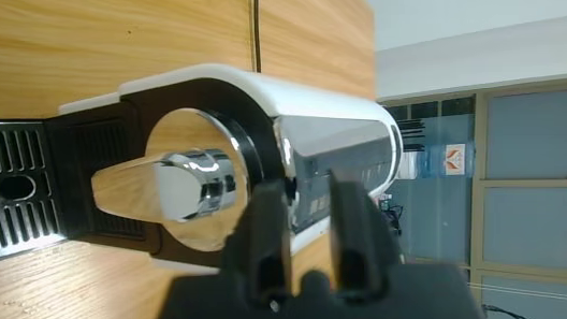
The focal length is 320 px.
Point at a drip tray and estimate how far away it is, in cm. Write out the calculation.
Pixel: (5, 209)
Opposite edges: (5, 123), (8, 255)
Size in the image = √((8 - 5)² + (255 - 123)²) = 132 px
Physical size ≈ 8.1 cm
Depth = focal length · physical size / size in the image = 320 · 8.1 / 132 = 19.6 cm
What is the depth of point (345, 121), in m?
0.18
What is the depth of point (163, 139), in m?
0.14
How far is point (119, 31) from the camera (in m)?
0.28
